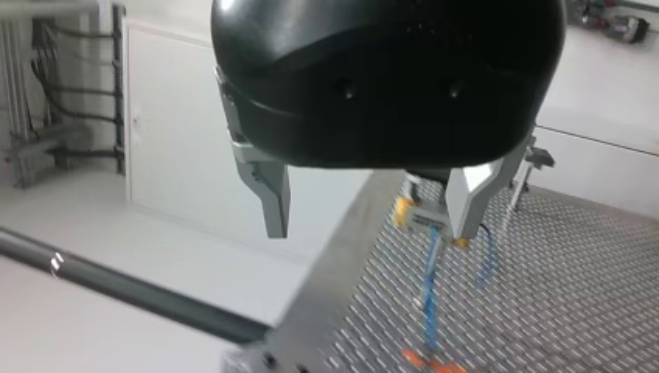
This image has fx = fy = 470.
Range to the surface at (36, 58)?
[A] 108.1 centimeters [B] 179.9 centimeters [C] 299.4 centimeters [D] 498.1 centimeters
[B]
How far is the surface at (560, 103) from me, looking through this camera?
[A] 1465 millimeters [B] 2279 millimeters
[A]
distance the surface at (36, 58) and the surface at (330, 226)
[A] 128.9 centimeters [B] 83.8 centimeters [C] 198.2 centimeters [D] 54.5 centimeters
[A]
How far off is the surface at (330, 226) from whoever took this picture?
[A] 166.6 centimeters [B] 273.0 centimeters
[A]
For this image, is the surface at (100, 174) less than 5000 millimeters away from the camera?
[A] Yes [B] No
[A]
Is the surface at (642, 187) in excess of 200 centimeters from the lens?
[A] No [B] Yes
[A]
